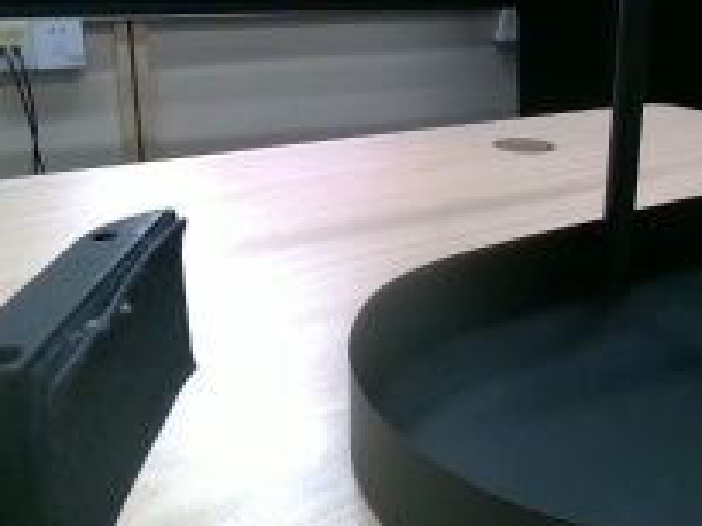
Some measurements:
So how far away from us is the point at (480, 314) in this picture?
28.8 cm
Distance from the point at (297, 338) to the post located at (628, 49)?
16.9 cm
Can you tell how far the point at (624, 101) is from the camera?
28.1 cm
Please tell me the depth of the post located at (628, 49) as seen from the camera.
27.5 cm
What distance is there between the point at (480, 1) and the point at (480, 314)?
138.6 cm
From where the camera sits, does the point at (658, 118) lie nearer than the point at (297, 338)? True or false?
false
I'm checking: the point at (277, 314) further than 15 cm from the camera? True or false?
true
